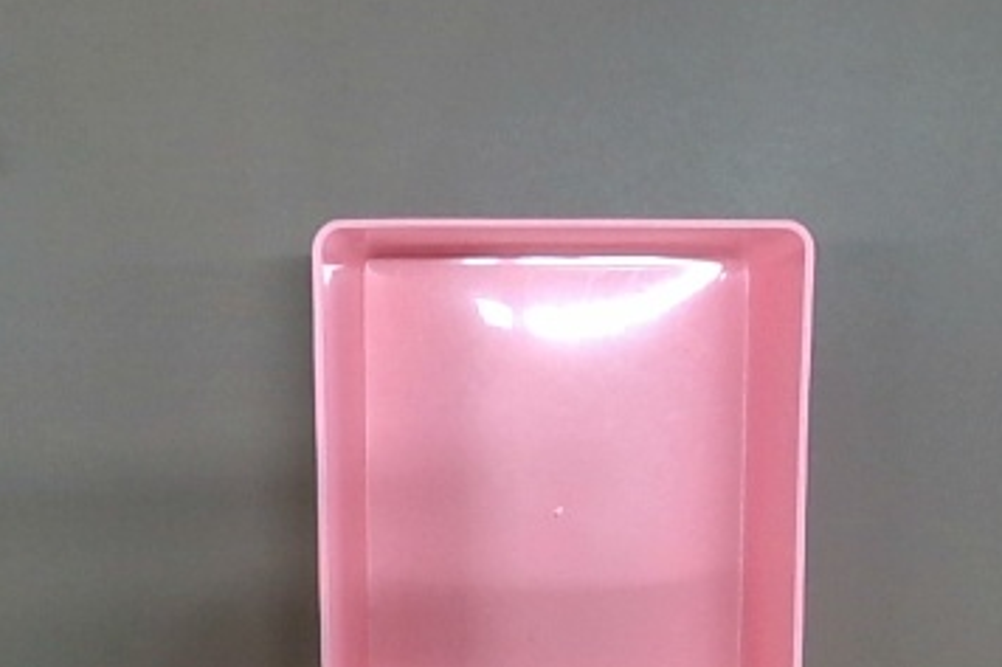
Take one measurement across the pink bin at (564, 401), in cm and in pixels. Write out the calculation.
Actual size ~ 24.5 cm
Edges: (322, 538), (803, 538)
Apparent size = 803 - 322 = 481 px
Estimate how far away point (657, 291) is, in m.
0.614
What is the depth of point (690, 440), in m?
0.623
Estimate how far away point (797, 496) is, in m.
0.540
